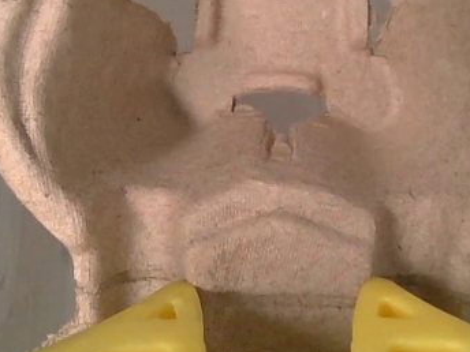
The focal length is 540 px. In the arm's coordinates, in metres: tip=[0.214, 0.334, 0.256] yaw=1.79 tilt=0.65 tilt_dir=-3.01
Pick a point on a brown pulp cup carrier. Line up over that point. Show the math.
Brown pulp cup carrier: at (276, 52)
Where the gripper would land: (279, 314)
Offset right in the image ≈ 0.001 m
Offset up in the image ≈ 0.056 m
Image right, in the arm's axes = (cos(yaw), sin(yaw)) = (cos(1.79), sin(1.79)) = (-0.217, 0.976)
Image up, in the arm's axes = (-sin(yaw), cos(yaw)) = (-0.976, -0.217)
Move = offset right × image right + offset up × image up = 0.001 × (-0.217, 0.976) + 0.056 × (-0.976, -0.217) = (-0.055, -0.011) m
Target = tip + move = (0.214, 0.334) + (-0.055, -0.011) = (0.159, 0.323) m
Length of the move = √((-0.055)² + (-0.011)²) = 0.056 m
Lined up already (within 0.02 m)? 0.056 ≥ 0.02, so no
